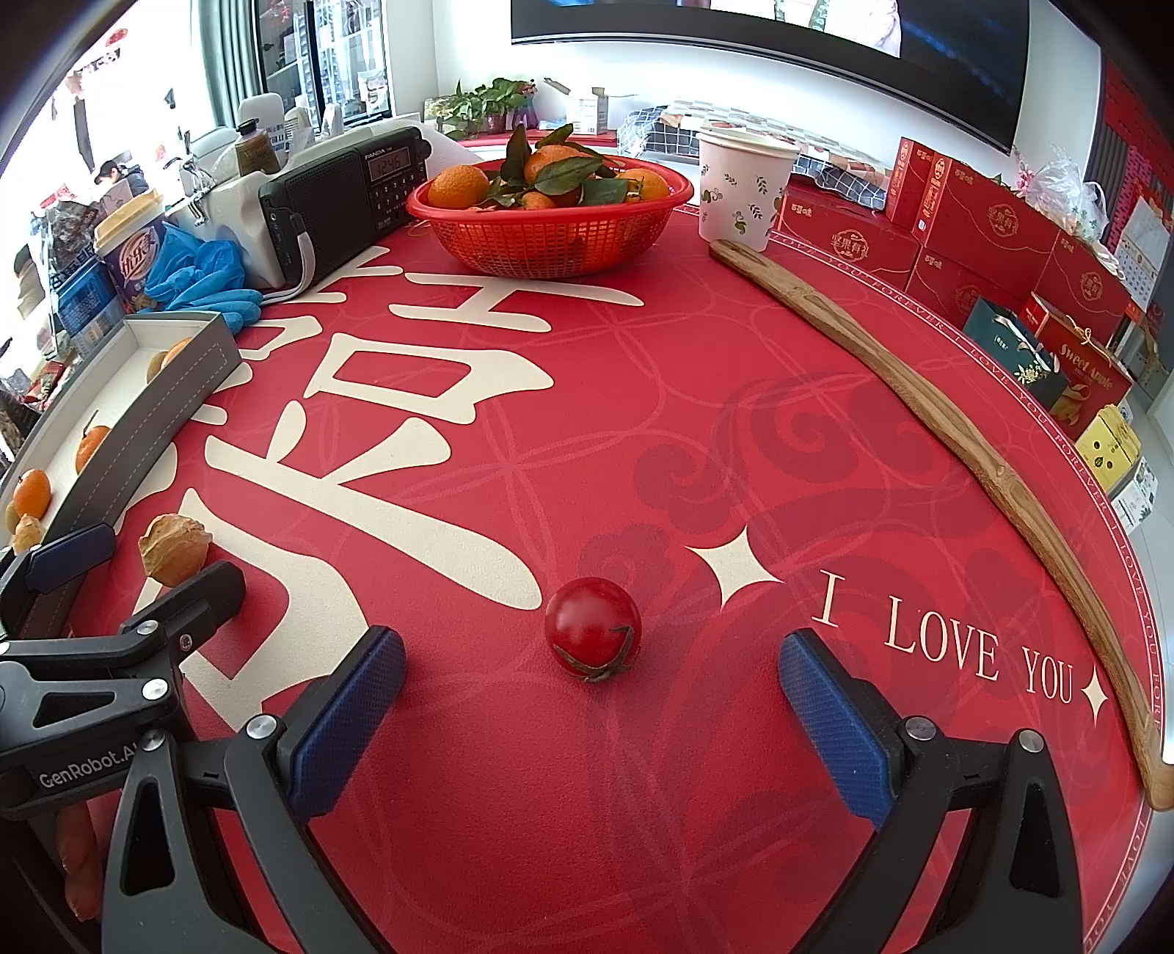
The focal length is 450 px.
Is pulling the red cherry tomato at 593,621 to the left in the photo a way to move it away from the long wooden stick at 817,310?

yes

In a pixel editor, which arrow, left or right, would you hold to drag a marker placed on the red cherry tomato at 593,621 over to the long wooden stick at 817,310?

right

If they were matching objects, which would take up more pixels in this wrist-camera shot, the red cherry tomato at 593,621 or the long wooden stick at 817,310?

the red cherry tomato

